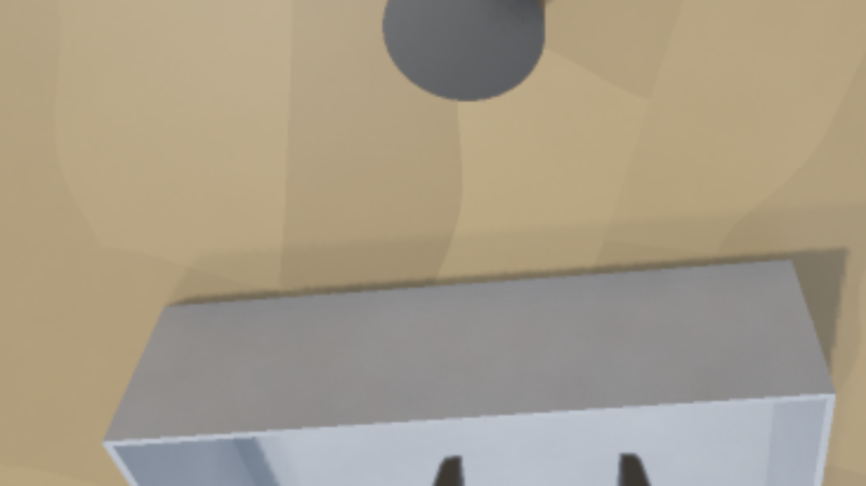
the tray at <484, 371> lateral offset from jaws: Left: 1.4 cm.
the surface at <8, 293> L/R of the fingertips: Left.
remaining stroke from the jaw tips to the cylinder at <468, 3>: 9.4 cm.
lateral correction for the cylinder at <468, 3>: Left.
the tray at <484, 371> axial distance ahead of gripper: 8.7 cm.
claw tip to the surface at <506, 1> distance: 9.7 cm.
